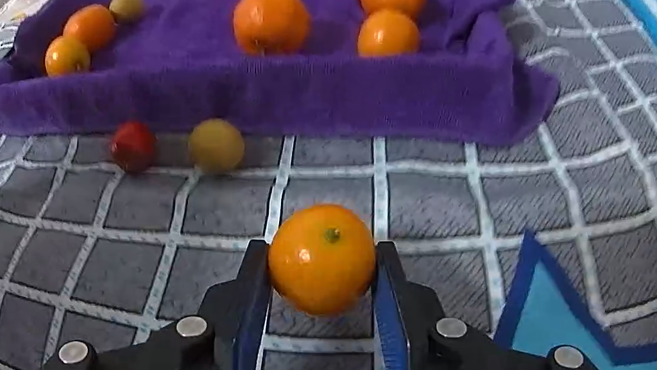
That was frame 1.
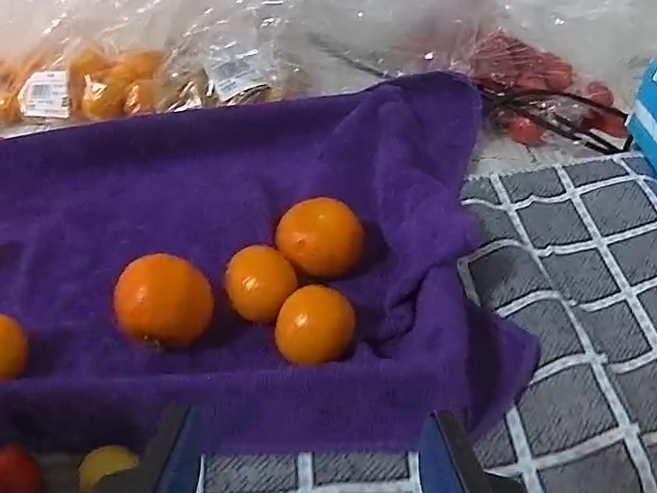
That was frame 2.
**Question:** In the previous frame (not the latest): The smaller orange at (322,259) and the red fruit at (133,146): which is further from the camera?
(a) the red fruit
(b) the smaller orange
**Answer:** (a) the red fruit

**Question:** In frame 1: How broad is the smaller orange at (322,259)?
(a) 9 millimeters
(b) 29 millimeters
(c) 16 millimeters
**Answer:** (b) 29 millimeters

